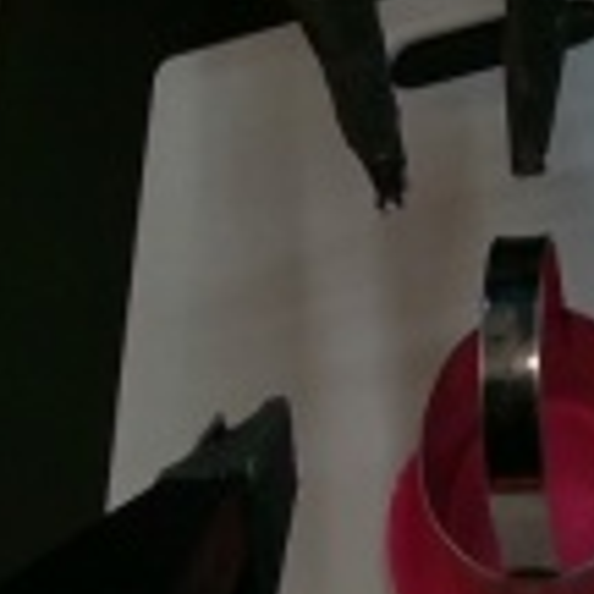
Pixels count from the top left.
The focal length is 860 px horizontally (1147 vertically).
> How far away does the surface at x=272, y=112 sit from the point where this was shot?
35.3 centimetres
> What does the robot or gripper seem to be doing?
It seems to be reaching toward an object on the board, perhaps to pick it up or put it down.
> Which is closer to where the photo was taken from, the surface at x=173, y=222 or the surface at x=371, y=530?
The surface at x=371, y=530
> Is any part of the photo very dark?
Yes, the left side.
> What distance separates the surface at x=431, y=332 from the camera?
27.8 centimetres
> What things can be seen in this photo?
There are dark gripper fingers, a white board with a dark slot, and a pink round object with a shiny metal band standing up from it.
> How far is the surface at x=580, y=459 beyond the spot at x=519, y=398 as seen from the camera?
5.5 centimetres
